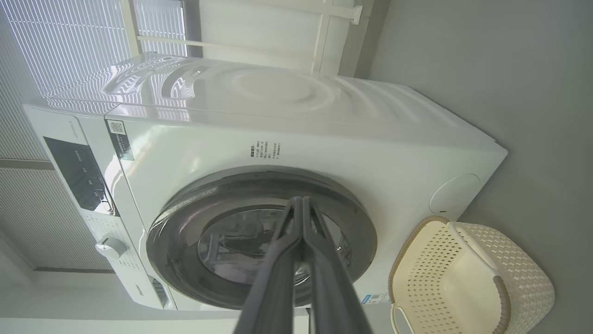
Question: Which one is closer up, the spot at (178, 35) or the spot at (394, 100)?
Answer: The spot at (394, 100).

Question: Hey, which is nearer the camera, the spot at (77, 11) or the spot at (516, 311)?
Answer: The spot at (516, 311).

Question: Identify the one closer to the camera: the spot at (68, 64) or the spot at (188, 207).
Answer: The spot at (188, 207).

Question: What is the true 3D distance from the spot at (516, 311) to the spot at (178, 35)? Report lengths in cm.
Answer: 133.2 cm.

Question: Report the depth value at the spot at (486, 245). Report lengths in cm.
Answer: 35.2 cm.

